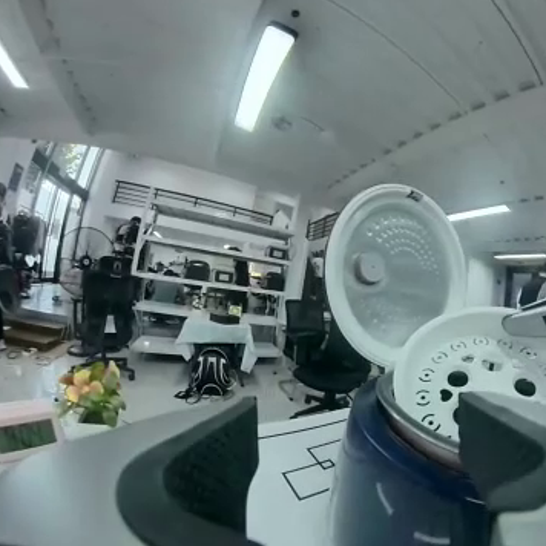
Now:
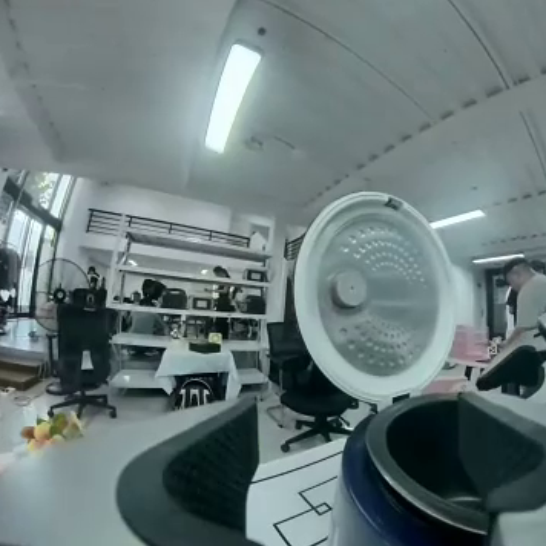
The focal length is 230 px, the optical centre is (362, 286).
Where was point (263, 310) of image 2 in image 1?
[282, 287]
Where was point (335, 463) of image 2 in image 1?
[341, 428]
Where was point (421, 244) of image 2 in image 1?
[437, 236]
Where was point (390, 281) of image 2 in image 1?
[406, 265]
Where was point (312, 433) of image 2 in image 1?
[319, 408]
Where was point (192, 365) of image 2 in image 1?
[211, 335]
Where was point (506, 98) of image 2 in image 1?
[540, 95]
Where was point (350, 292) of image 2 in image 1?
[372, 270]
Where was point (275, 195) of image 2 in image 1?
[301, 175]
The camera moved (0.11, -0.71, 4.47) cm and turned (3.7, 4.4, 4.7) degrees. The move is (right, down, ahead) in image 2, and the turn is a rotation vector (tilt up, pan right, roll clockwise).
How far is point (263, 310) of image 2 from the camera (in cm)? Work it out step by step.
Same point in image 1: (282, 287)
Lens distortion: small
With the camera's turn undone = (282, 287) rotated by (-3.7, -4.4, -4.7) degrees = (262, 310)
Shift in x = 262 - 263 = -1 px, too small to triangulate
Depth ≈ 314.7 cm
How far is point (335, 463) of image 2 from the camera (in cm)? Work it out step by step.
Same point in image 1: (341, 428)
Lens distortion: too large to triangulate
Depth ≈ 42.2 cm
